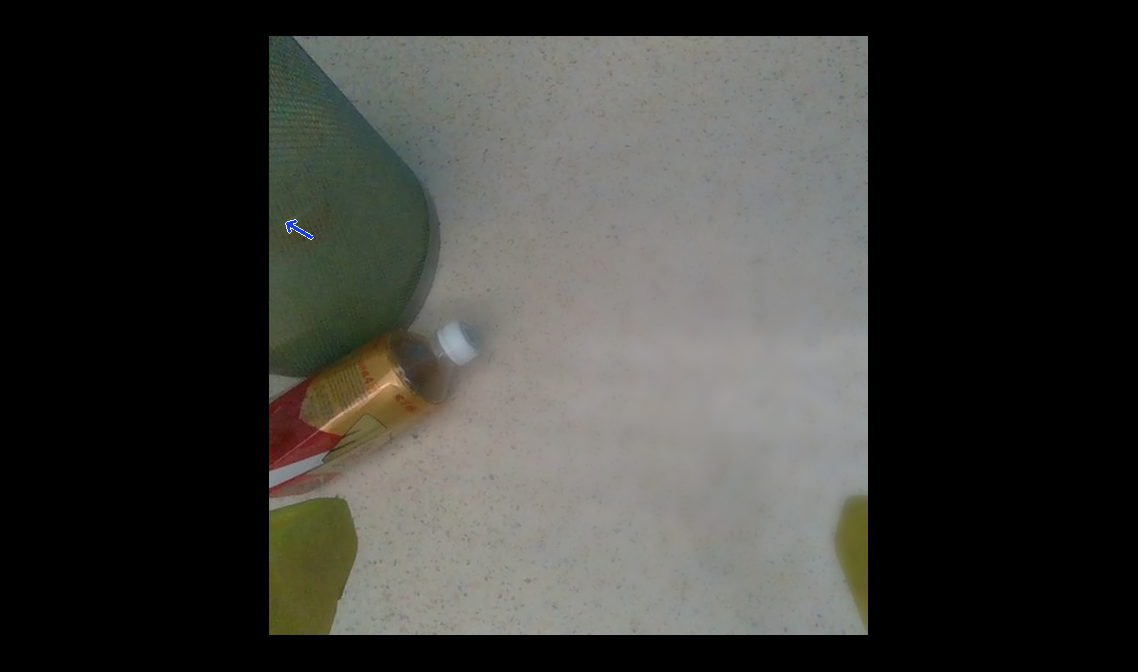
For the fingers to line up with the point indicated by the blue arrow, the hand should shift 6.3 inches left.
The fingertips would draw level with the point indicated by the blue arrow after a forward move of 7.4 inches.
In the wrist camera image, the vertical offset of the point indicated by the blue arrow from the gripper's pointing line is 0.6 inches up.
